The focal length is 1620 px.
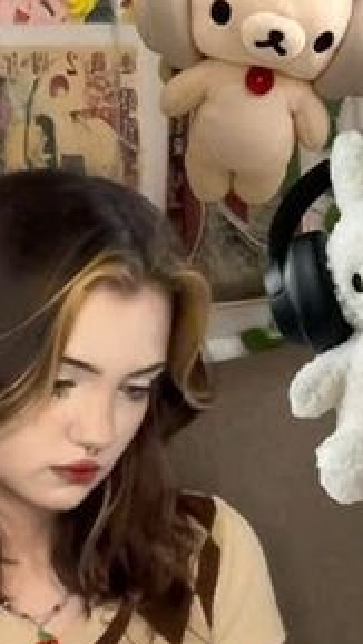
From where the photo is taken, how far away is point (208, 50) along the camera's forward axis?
1319 millimetres

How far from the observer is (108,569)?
123 centimetres

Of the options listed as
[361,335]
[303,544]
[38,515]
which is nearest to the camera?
[361,335]

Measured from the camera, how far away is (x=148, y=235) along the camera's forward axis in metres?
1.15

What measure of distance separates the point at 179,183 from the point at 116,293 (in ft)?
1.81

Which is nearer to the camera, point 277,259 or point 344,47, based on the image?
point 277,259

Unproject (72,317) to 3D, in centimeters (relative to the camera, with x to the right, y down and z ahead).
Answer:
(-7, 0, 107)

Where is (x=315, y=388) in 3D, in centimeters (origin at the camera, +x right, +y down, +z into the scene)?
(9, 4, 104)

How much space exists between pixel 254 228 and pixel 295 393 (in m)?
0.68

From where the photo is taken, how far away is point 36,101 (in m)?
1.50

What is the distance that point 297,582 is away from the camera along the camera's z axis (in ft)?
4.92

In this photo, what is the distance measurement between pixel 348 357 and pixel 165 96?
41 cm

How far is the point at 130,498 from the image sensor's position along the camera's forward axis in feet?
4.11

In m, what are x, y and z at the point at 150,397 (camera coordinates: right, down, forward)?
(-0.02, 0.06, 1.20)

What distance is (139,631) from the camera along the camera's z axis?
4.05 ft

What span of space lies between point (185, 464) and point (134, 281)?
355mm

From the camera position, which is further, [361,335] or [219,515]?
[219,515]

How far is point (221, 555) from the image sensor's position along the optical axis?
128cm

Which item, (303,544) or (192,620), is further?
(303,544)

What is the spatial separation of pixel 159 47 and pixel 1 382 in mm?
384

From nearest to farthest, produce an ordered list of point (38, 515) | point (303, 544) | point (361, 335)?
1. point (361, 335)
2. point (38, 515)
3. point (303, 544)

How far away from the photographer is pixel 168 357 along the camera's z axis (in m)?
1.20

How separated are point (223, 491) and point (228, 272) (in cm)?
32
